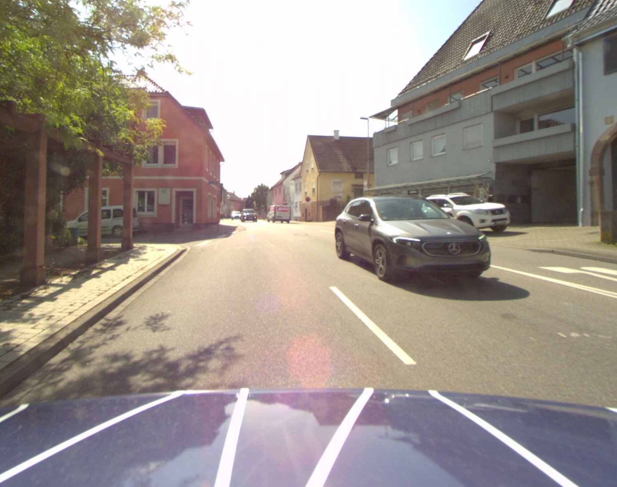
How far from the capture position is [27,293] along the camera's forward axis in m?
5.62

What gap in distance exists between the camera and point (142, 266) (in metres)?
8.72

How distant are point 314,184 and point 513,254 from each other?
103 ft

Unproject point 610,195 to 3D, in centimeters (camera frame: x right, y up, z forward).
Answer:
(1123, 196, 1618)

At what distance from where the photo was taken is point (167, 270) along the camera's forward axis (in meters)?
9.01

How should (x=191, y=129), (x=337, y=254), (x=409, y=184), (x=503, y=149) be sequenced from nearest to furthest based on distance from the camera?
(x=337, y=254), (x=503, y=149), (x=191, y=129), (x=409, y=184)

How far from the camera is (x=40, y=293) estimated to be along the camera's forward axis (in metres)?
5.69

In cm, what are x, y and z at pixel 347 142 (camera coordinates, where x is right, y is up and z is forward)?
(421, 1215, 4437)

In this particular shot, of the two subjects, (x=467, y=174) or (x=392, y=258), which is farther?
(x=467, y=174)

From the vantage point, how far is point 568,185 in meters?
22.0

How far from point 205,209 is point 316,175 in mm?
20556

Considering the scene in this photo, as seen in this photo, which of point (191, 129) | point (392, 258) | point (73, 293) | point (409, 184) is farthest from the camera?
point (409, 184)

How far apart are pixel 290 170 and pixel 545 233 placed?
4813cm

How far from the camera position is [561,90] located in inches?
675

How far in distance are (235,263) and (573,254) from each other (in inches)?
370

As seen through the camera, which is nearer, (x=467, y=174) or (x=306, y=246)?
(x=306, y=246)

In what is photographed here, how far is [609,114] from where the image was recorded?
15600 millimetres

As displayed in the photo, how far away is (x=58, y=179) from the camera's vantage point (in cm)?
1020

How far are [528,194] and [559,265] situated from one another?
11.8m

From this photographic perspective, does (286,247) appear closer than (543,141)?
Yes

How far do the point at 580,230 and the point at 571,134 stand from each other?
155 inches

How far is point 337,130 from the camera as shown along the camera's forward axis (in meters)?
43.6

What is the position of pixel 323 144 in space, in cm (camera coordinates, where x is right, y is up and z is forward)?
(138, 1159, 4308)
